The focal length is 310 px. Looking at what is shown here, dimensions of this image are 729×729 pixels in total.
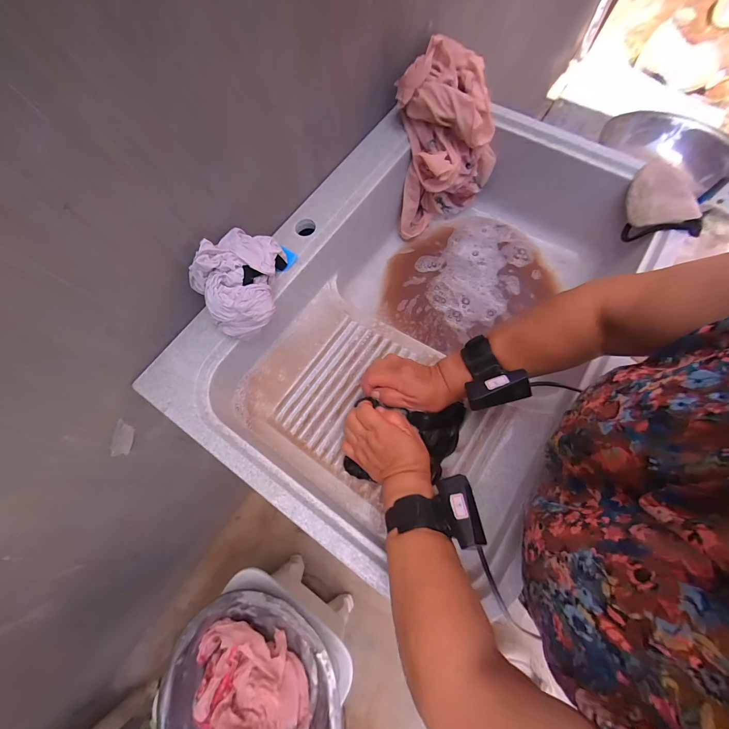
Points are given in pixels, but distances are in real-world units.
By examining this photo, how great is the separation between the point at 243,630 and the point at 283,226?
0.82 meters

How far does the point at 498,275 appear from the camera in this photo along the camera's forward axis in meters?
0.69

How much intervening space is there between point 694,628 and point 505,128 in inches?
29.11

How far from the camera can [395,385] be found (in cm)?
40.2

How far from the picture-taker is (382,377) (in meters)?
0.41

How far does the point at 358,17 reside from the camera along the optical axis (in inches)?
22.86

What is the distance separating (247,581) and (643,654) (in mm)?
753

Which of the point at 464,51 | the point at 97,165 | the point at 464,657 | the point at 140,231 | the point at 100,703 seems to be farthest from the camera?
the point at 100,703

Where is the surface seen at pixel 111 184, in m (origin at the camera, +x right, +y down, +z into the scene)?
(-0.244, -0.174, 0.296)

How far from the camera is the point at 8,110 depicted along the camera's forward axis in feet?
0.73

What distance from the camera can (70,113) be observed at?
24.9cm

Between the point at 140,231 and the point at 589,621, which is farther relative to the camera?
the point at 140,231

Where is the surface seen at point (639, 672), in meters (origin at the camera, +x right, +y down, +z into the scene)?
(0.149, 0.166, 0.166)

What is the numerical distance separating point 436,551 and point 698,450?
0.21 m

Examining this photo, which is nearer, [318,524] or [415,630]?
[415,630]

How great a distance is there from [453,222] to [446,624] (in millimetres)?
754

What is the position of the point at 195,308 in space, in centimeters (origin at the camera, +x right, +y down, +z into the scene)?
(-25.0, -8.2, 45.6)

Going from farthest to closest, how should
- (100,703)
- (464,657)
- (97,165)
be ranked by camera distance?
(100,703) > (97,165) > (464,657)

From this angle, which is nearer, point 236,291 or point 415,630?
point 415,630

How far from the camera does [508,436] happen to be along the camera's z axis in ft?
1.43

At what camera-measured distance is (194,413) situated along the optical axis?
42.3cm

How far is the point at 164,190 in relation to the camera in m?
0.34

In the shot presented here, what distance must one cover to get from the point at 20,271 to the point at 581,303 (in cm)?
53.0
